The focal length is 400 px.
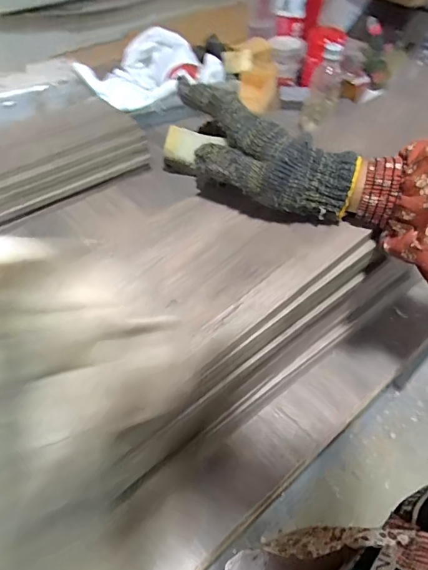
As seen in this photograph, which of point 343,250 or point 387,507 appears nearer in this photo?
point 343,250

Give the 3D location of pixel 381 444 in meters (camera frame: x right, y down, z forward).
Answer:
(0.526, 0.500, 1.240)

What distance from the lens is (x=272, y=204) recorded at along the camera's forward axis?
0.32 m

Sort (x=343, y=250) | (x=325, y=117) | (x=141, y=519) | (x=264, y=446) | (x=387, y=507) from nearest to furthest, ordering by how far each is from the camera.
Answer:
(x=343, y=250) < (x=141, y=519) < (x=264, y=446) < (x=325, y=117) < (x=387, y=507)

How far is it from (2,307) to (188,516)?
1.099 feet

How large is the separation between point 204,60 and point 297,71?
25.4 cm

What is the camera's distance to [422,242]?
0.914 ft

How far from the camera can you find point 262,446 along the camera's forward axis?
0.41 m

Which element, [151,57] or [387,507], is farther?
[387,507]

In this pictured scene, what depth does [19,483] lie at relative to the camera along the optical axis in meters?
0.11

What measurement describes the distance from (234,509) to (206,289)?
0.23 metres

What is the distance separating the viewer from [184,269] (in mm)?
305

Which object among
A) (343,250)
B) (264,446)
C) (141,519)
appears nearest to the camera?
(343,250)

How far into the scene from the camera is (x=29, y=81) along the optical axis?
796 mm

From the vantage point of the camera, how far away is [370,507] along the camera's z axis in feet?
3.77

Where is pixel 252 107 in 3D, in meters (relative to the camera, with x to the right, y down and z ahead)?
(0.091, -0.415, 0.924)

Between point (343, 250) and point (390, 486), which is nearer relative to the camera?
point (343, 250)

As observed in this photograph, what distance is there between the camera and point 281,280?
0.29 m

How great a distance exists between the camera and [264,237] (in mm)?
316

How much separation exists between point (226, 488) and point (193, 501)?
34mm

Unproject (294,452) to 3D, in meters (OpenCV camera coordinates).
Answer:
(0.084, 0.174, 0.410)

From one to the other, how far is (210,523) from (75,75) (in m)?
0.83

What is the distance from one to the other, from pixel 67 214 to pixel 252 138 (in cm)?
46.3
